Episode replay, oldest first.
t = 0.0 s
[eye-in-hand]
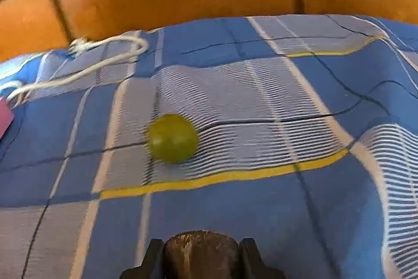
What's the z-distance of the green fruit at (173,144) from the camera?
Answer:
16.2 cm.
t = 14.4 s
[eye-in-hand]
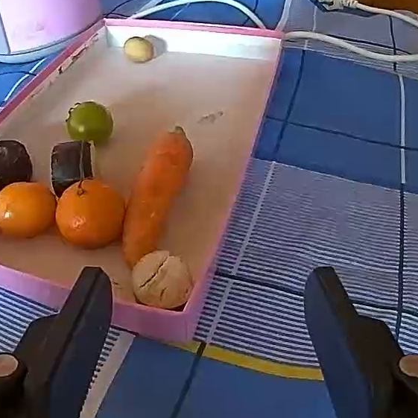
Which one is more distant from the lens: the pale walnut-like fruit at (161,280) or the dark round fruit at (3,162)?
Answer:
The dark round fruit.
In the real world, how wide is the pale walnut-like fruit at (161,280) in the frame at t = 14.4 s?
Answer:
2.9 cm.
